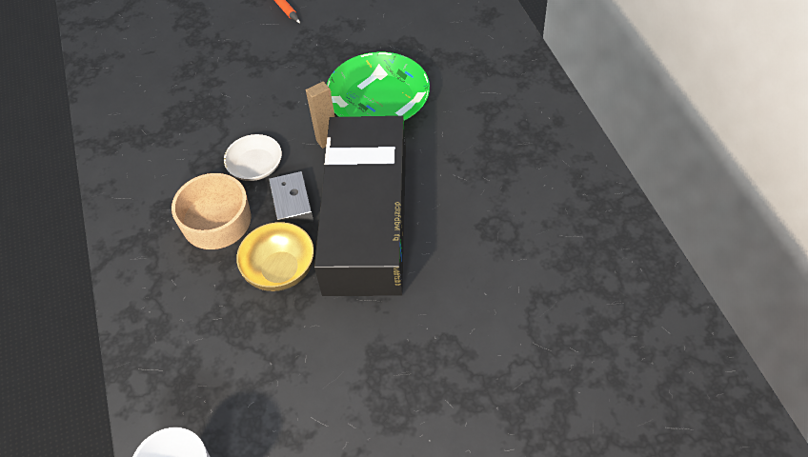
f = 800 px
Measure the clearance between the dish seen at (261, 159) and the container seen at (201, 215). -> 14mm
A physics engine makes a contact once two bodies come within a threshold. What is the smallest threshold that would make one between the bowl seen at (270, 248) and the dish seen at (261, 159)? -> 80mm
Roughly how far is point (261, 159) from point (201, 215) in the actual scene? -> 103mm
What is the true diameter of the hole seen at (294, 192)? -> 10mm
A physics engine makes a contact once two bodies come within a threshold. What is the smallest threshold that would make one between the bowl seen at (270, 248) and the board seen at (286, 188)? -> 12mm
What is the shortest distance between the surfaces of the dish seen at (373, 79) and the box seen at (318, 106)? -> 10mm
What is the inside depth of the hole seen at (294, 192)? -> 8mm
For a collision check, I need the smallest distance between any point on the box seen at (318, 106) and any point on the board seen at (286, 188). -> 52mm
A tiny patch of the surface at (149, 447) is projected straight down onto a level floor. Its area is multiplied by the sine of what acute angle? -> 4 degrees
